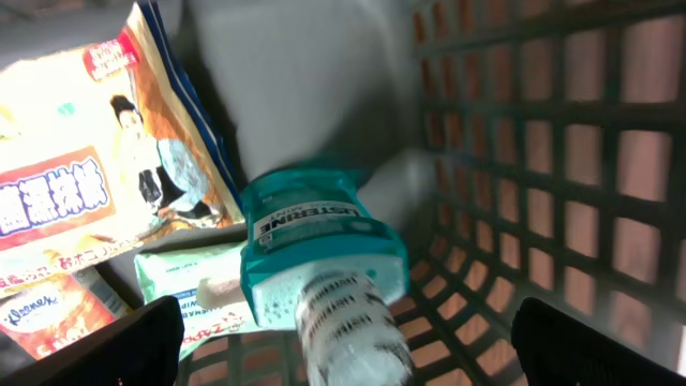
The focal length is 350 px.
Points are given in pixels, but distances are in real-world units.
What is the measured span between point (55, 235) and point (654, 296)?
290 mm

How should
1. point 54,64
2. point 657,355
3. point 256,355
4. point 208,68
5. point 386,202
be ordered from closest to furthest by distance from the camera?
point 657,355, point 54,64, point 208,68, point 256,355, point 386,202

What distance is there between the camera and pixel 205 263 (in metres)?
0.235

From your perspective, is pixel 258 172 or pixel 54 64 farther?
pixel 258 172

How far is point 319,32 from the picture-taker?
23.0 centimetres

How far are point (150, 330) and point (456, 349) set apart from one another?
0.185 m

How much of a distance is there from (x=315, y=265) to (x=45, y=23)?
0.648ft

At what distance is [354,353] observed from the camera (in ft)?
0.325

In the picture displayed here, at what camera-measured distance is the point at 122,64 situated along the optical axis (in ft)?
0.553

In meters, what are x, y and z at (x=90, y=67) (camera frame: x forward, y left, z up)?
(0.170, 0.126, 0.063)

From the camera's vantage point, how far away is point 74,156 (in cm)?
19.1

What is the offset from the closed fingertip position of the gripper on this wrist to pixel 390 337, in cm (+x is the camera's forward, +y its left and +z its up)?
(0.7, -1.4, -0.9)

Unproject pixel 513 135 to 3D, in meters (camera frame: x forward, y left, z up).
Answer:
(0.178, -0.087, 0.030)

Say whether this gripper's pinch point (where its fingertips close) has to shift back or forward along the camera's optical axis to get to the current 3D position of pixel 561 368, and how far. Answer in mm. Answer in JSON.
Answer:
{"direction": "back", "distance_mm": 20}

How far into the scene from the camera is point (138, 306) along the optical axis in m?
0.256

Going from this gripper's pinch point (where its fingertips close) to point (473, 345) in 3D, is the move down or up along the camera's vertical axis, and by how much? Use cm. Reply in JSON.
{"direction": "down", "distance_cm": 5.9}

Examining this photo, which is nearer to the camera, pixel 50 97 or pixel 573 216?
pixel 573 216

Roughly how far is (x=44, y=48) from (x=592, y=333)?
0.273 meters

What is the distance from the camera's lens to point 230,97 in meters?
0.230

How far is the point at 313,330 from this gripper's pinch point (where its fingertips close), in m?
0.019

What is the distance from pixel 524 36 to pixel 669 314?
0.412ft

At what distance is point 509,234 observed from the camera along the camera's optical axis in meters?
0.204

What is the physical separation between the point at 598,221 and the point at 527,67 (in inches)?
2.94

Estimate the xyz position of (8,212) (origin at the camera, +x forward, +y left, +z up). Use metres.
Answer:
(0.189, 0.185, -0.011)

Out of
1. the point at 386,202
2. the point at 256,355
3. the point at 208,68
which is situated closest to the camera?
the point at 208,68

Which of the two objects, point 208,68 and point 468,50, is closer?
point 468,50

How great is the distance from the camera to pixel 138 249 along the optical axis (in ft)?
0.808
